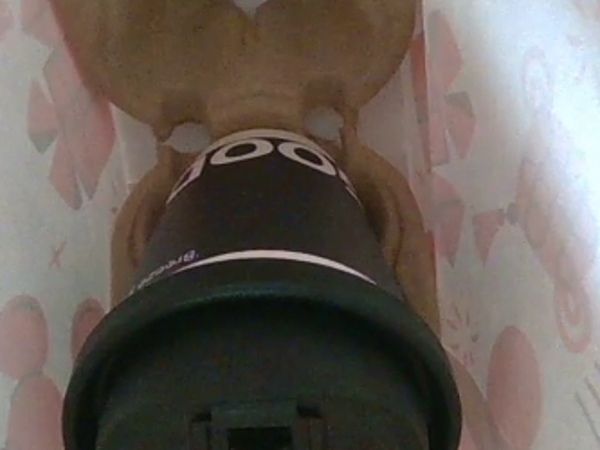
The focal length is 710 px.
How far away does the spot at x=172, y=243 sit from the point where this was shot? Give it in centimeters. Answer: approx. 17.1cm
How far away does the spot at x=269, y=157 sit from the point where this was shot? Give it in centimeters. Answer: approx. 21.0cm
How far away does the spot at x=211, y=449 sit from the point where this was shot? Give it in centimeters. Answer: approx. 14.3cm
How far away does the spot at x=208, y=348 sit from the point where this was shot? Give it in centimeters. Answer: approx. 14.0cm
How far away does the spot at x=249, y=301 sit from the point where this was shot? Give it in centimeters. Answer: approx. 14.8cm
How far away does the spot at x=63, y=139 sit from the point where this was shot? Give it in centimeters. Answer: approx. 20.0cm
